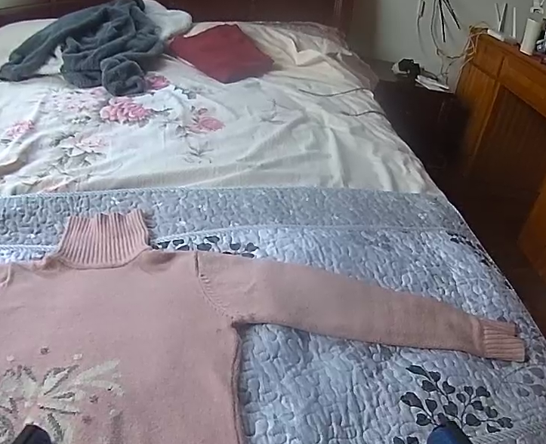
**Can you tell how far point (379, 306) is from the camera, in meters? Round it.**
approximately 0.74m

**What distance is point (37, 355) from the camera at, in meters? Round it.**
approximately 0.58m

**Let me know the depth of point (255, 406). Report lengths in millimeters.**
approximately 559mm

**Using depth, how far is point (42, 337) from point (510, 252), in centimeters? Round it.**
approximately 192cm

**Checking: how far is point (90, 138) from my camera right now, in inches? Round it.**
approximately 45in

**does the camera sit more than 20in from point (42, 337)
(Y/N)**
Y

